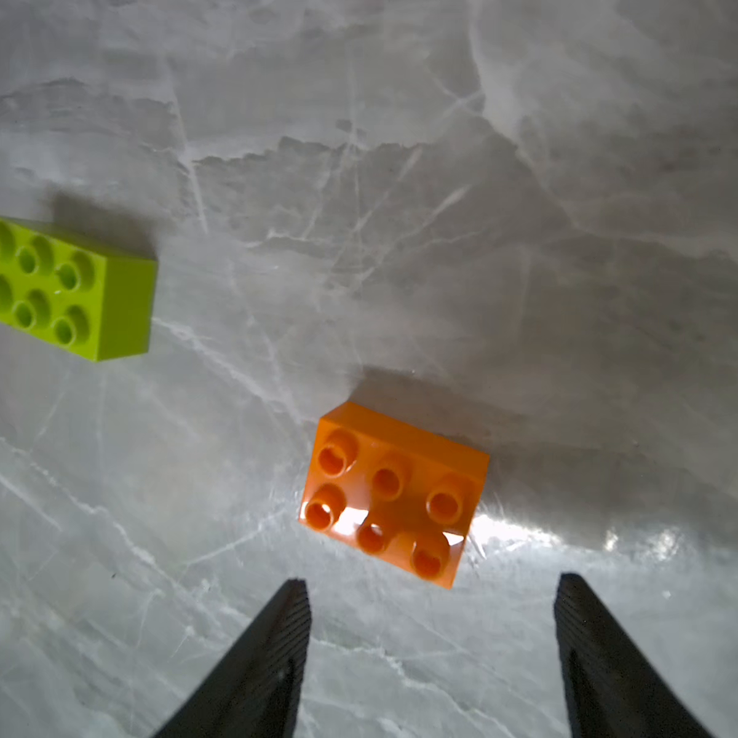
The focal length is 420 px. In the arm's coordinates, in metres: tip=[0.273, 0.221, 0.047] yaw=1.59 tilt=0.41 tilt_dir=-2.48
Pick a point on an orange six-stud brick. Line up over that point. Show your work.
Orange six-stud brick: at (396, 492)
Where the gripper would land: (437, 563)
Gap right in the picture ≈ -0.011 m
Gap up in the picture ≈ 0.017 m
Picture right, in the arm's axes = (cos(yaw), sin(yaw)) = (cos(1.59), sin(1.59)) = (-0.019, 1.000)
Picture up, in the arm's axes = (-sin(yaw), cos(yaw)) = (-1.000, -0.019)
Move = gap right · picture right + gap up · picture up = -0.011 · (-0.019, 1.000) + 0.017 · (-1.000, -0.019) = (-0.017, -0.011) m
New position = tip + move = (0.273, 0.221) + (-0.017, -0.011) = (0.256, 0.210) m
Distance to move = √((-0.017)² + (-0.011)²) = 0.02025 m
Lined up already (within 0.02 m)? 0.02025 ≥ 0.02, so no
